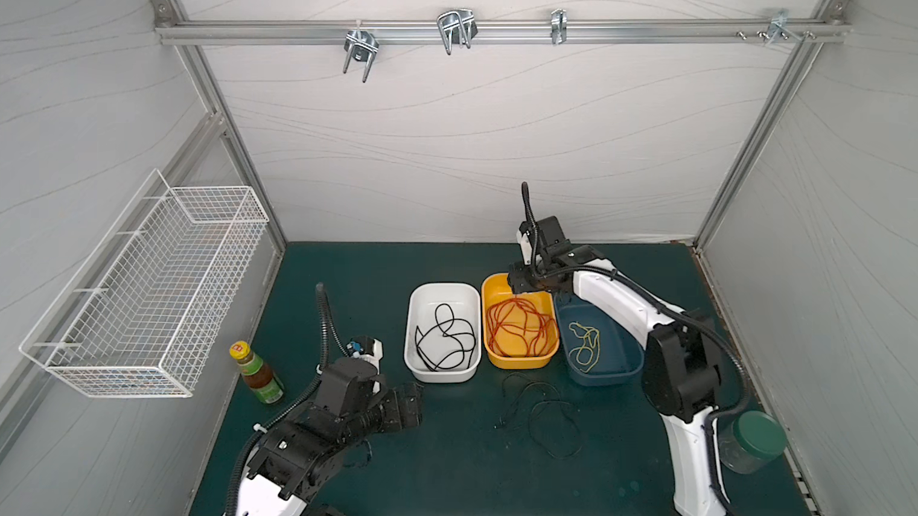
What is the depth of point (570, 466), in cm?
85.6
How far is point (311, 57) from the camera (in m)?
0.879
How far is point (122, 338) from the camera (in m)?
0.658
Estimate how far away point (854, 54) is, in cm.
79.1
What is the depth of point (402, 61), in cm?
87.7
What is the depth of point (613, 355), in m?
1.002
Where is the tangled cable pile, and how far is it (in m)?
(537, 405), 0.919 m
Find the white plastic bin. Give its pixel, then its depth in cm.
(443, 336), 102.0 cm
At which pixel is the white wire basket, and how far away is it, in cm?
(134, 308), 68.6 cm
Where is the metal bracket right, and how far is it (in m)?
(778, 25), 0.781 m
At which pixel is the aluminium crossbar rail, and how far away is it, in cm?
(361, 34), 79.0 cm
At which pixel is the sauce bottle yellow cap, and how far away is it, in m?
(261, 379), 0.853 m
